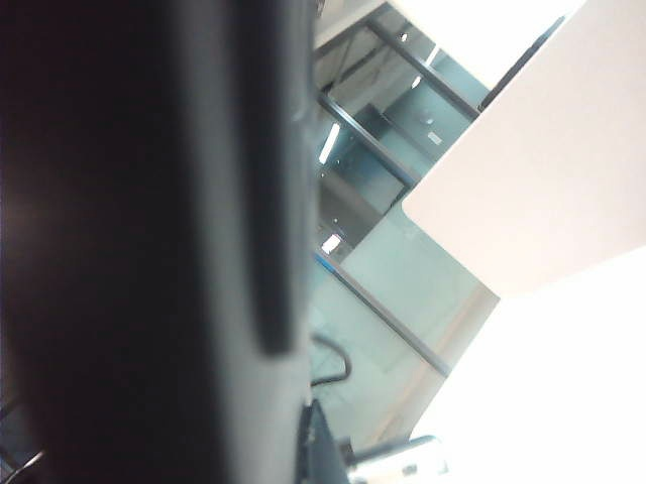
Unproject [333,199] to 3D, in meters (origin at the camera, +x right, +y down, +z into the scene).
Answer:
(0.042, -0.356, 3.931)

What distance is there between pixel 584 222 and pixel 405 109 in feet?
12.662

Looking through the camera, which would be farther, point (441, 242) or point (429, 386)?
point (429, 386)

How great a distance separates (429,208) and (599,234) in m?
0.323

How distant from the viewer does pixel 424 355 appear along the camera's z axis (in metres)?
3.520

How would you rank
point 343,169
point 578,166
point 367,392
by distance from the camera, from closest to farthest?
point 578,166 → point 367,392 → point 343,169

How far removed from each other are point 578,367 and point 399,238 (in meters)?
3.133

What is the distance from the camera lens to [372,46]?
4.450 metres

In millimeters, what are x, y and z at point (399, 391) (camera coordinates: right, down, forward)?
(530, 1139, 3461)

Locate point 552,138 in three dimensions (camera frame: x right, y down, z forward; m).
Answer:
(0.339, -0.154, 0.698)

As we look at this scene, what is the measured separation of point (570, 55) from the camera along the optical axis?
1.988 ft

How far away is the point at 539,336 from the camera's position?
81.4 cm

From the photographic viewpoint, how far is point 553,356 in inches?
28.39

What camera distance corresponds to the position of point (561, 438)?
1.823ft

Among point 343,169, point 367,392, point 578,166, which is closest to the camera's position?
point 578,166

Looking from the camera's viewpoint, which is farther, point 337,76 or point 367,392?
point 337,76

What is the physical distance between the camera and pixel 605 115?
62.4 centimetres

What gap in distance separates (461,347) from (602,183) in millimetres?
3075

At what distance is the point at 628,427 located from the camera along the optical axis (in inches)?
18.91

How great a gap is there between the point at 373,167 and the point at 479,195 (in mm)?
3199

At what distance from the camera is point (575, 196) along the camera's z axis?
2.405 ft

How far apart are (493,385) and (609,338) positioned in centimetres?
23.9

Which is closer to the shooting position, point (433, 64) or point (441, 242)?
point (441, 242)
